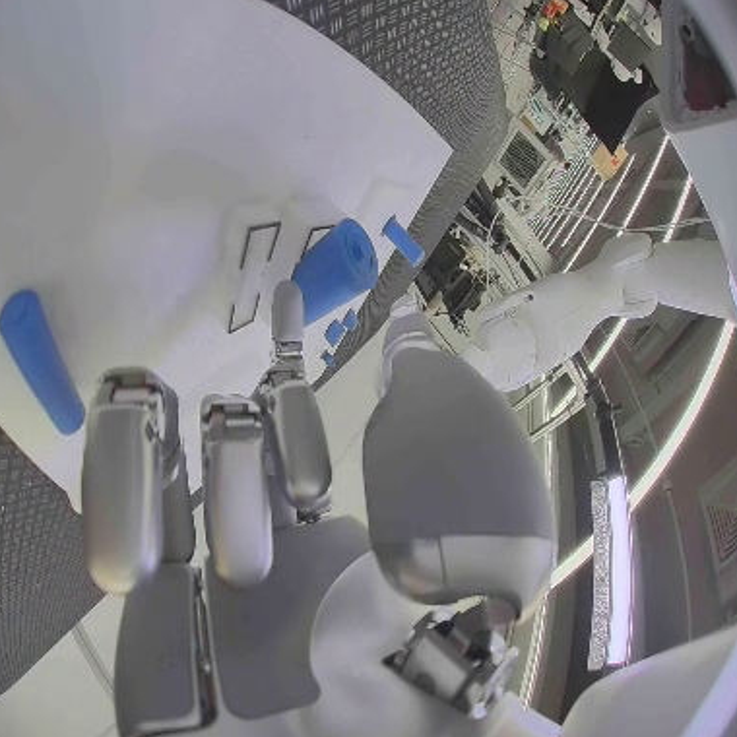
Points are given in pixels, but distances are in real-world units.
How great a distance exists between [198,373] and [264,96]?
12.8cm

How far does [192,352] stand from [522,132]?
8.577 feet

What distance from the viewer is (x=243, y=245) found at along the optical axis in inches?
3.68

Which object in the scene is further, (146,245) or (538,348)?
(538,348)

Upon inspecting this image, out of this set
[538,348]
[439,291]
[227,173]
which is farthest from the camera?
[439,291]

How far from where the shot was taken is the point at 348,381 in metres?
1.196

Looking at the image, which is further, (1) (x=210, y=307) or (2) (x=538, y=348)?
(2) (x=538, y=348)

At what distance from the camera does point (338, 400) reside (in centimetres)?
117.9

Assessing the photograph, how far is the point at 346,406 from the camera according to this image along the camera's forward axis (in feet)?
3.908

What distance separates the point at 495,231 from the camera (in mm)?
670

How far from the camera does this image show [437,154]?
22.8 cm

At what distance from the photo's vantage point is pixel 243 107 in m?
0.064

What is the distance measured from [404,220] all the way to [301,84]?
20.3 centimetres

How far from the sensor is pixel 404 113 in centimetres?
14.0

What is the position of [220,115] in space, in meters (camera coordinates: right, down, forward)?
(-0.046, -0.066, 0.059)

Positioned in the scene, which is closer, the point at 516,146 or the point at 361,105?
the point at 361,105

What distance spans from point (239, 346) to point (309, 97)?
127 mm

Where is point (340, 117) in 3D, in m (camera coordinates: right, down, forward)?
(-0.011, -0.097, 0.103)

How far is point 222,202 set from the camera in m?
0.083

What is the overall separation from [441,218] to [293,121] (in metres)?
0.420

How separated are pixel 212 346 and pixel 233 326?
0.024 meters

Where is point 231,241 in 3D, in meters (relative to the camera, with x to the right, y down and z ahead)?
(-0.057, -0.043, 0.095)

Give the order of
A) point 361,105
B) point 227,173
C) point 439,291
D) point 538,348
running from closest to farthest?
point 227,173
point 361,105
point 538,348
point 439,291
